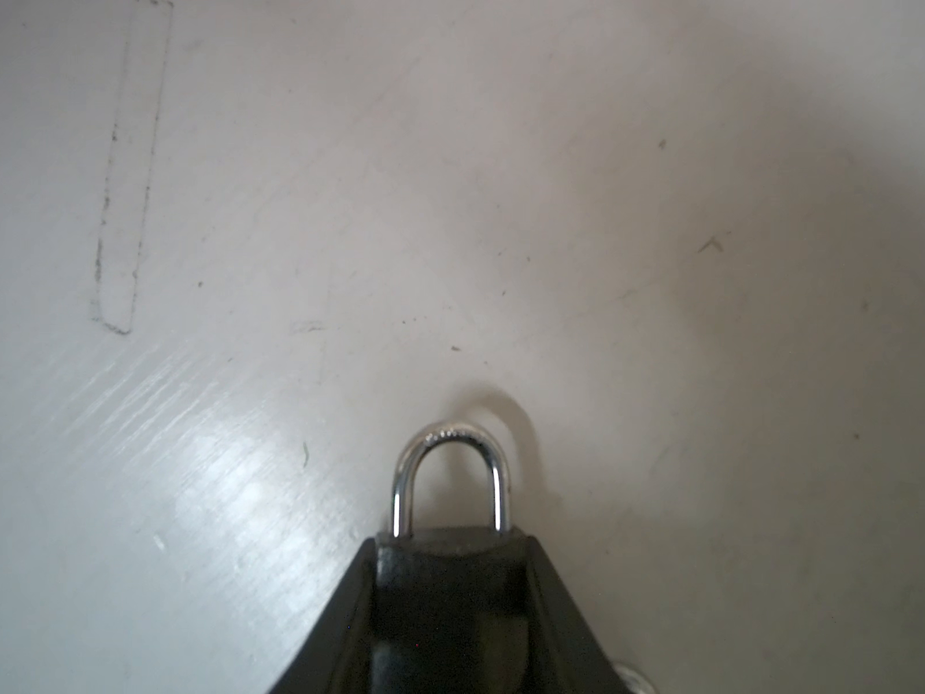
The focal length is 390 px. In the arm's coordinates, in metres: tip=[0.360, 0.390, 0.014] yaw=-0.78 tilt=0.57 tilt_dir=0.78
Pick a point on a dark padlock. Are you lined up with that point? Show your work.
Dark padlock: at (451, 611)
Going straight down, the gripper lands at: (447, 559)
Offset right in the picture ≈ 0.001 m
Offset up in the picture ≈ -0.002 m
Picture right, in the arm's axes = (cos(yaw), sin(yaw)) = (cos(-0.78), sin(-0.78)) = (0.711, -0.703)
Picture up, in the arm's axes = (-sin(yaw), cos(yaw)) = (0.703, 0.711)
Move = offset right × picture right + offset up × picture up = 0.001 × (0.711, -0.703) + (-0.002) × (0.703, 0.711) = (-0.001, -0.002) m
Goal = tip + move = (0.360, 0.390) + (-0.001, -0.002) = (0.359, 0.388) m
Distance to move = √((-0.001)² + (-0.002)²) = 0.002 m
Lined up (within 0.02 m)? 0.002 < 0.02, so yes
